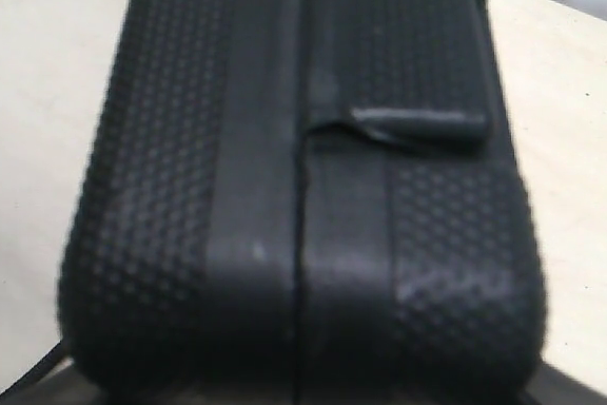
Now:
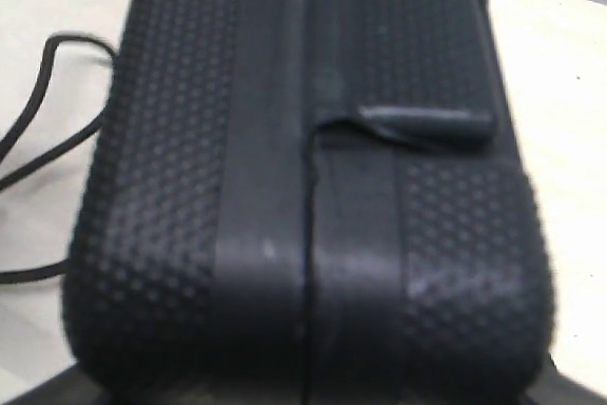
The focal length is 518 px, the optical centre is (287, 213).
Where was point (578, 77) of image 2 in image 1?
[588, 90]
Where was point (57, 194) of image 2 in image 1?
[55, 164]
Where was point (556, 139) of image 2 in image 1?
[562, 150]
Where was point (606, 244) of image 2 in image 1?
[602, 258]
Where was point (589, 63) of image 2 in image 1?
[600, 77]
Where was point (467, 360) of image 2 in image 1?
on the gripper
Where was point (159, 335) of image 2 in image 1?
on the gripper
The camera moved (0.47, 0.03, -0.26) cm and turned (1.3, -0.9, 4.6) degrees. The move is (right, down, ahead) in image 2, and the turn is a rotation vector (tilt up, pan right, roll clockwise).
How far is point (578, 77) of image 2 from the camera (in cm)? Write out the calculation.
Same point in image 1: (588, 90)
Lens distortion: small
Without the rotation = (588, 90) rotated by (-1.3, 0.9, -4.6) degrees = (587, 77)
Parallax in x = 587 - 578 = 9 px, too small to triangulate
Depth ~ 36.6 cm
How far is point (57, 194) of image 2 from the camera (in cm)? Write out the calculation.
Same point in image 1: (55, 164)
Lens distortion: small
Without the rotation = (55, 164) rotated by (-1.3, 0.9, -4.6) degrees = (62, 194)
Parallax in x = 62 - 57 = 5 px, too small to triangulate
Depth ~ 31.4 cm
